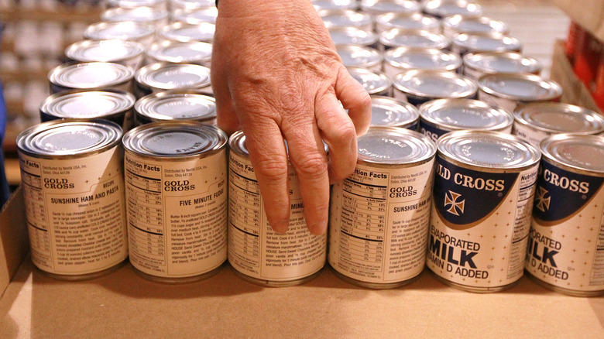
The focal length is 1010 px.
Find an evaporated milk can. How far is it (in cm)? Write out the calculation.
Location: (382, 210)
Opposite edges: (365, 286), (401, 128)
Apparent span = sqrt((401 - 365)^2 + (286 - 128)^2) = 162 px
Physical span ≈ 11.6 cm
Distance = focal length * physical span / apparent span = 1010 * 11.6 / 162 = 72.3 cm
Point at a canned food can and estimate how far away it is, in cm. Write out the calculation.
Location: (481, 210)
Opposite edges: (473, 290), (490, 132)
Apparent span = sqrt((490 - 473)^2 + (290 - 132)^2) = 159 px
Physical span ≈ 11.3 cm
Distance = focal length * physical span / apparent span = 1010 * 11.3 / 159 = 71.8 cm
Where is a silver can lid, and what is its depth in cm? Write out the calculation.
Location: (68, 138)
Opposite edges: (16, 142), (121, 134)
Apparent span = sqrt((121 - 16)^2 + (142 - 134)^2) = 105 px
Physical span ≈ 7.6 cm
Distance = focal length * physical span / apparent span = 1010 * 7.6 / 105 = 73.1 cm
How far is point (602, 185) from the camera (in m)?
0.694
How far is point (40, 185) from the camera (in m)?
0.707
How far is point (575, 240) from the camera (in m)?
0.718
